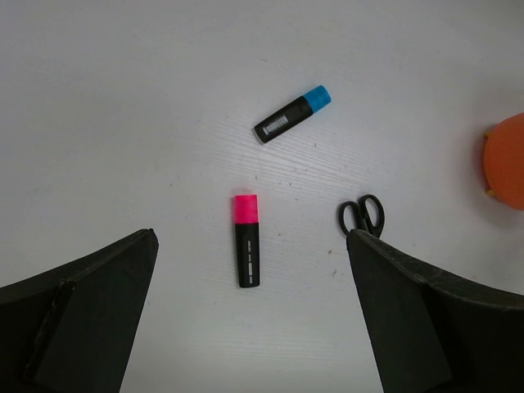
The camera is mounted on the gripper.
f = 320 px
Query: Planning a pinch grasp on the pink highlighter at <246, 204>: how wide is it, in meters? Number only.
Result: 0.026
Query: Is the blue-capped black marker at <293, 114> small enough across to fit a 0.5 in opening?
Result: no
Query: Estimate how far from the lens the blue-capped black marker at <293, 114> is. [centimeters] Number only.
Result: 38.3
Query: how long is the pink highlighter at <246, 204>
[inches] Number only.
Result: 4.1
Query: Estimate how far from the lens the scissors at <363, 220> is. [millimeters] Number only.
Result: 410
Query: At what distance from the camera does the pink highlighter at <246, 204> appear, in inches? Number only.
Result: 14.1
